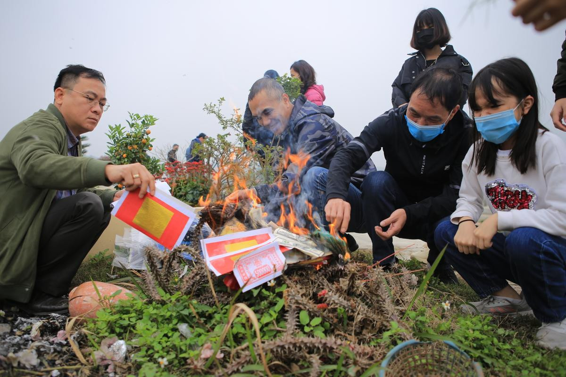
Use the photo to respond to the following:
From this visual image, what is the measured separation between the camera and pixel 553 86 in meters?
2.65

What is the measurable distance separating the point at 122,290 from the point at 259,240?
1.06 m

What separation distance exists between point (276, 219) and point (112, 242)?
6.86ft

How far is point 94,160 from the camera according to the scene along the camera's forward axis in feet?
7.52

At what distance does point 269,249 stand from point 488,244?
1349 mm

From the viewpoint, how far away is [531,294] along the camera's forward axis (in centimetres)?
213

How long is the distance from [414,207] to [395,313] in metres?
1.24

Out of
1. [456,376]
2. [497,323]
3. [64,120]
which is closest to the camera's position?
[456,376]

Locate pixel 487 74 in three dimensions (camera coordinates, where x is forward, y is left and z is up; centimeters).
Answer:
(237, -133, 74)

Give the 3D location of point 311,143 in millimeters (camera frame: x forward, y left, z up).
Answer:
(3852, -297, 482)

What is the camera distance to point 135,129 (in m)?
4.97

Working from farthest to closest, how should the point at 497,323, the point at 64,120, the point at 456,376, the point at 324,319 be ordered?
1. the point at 64,120
2. the point at 497,323
3. the point at 324,319
4. the point at 456,376

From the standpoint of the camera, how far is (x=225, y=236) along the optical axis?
7.53 feet

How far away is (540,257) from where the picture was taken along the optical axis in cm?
203

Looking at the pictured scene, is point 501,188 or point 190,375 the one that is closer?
point 190,375

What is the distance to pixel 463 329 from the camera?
79.2 inches

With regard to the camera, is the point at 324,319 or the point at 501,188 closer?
the point at 324,319

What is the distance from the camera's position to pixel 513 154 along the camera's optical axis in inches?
91.9

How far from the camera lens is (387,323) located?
1.93 meters

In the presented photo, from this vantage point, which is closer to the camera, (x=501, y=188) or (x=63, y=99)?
(x=501, y=188)

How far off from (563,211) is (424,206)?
104 cm

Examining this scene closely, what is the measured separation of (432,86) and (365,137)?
737 mm

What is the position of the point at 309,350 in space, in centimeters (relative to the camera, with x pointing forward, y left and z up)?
(175, -13, -78)
